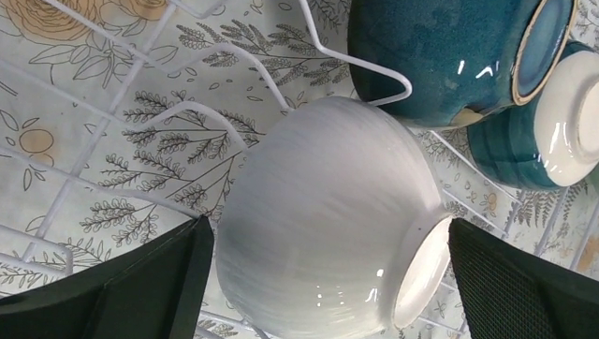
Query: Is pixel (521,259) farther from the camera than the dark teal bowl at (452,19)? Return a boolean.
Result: False
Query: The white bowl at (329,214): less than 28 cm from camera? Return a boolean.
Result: True
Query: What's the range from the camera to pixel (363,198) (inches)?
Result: Seen from the camera, pixel (363,198) lies at a depth of 5.7 in.
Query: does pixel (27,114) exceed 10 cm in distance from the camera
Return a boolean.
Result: True
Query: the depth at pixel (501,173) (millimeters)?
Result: Looking through the camera, pixel (501,173) is about 274 mm away.
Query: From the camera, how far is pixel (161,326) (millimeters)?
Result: The range from the camera to pixel (161,326) is 107 mm.
